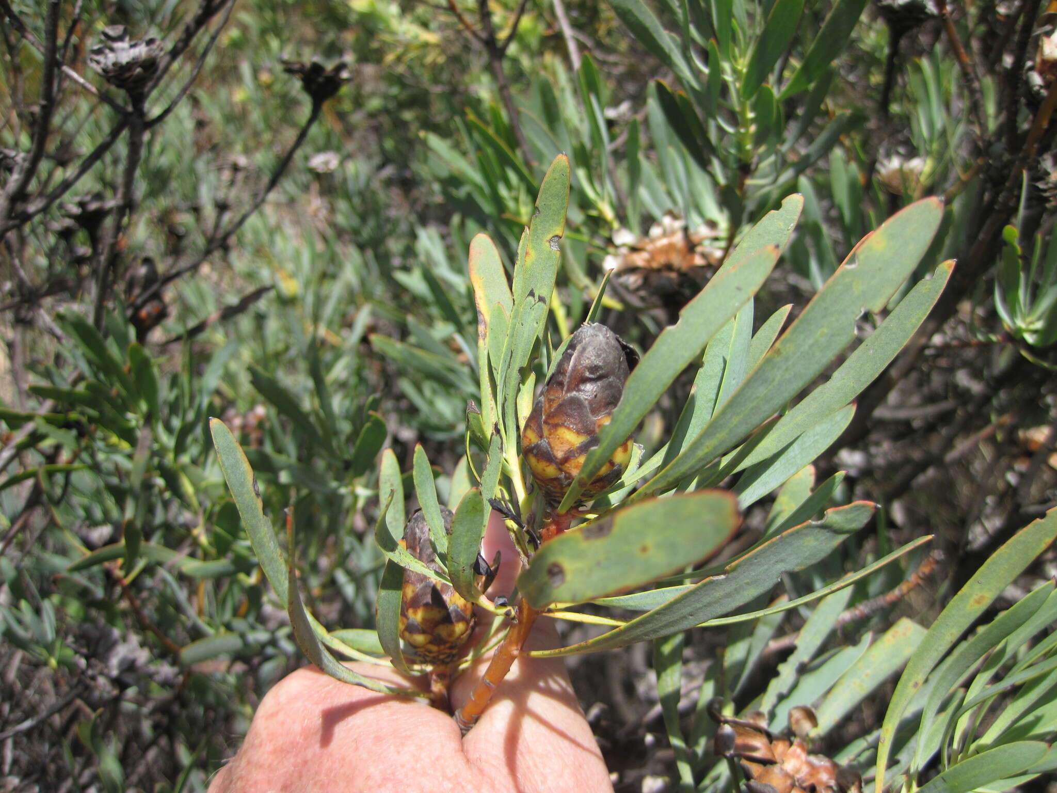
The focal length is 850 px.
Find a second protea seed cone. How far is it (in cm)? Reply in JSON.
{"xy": [578, 413], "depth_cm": 20.2}
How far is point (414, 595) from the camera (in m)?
0.255
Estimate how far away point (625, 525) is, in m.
0.154
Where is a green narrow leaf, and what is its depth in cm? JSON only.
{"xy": [735, 581], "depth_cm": 18.2}
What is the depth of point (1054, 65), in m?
0.284
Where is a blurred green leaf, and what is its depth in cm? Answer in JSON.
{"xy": [250, 505], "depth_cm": 19.9}
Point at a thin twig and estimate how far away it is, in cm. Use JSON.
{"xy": [119, 210], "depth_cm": 37.9}
